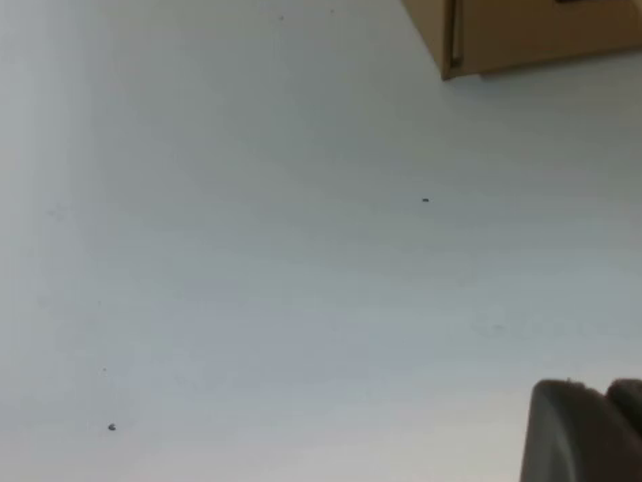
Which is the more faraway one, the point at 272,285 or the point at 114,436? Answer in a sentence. Ranking the point at 272,285 and the point at 114,436 by depth, the farther comes out as the point at 272,285.
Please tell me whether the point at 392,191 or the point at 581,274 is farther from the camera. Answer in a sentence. Looking at the point at 392,191 and the point at 581,274, the one further back is the point at 392,191.
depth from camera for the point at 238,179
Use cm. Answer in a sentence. As far as I can tell, the point at 238,179 is 43.3 cm from the camera.
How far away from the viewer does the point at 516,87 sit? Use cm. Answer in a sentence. The distance between the lens and the point at 516,87 is 47.1 cm.
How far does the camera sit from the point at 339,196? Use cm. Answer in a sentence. The camera is separated from the point at 339,196 by 41.2 cm.
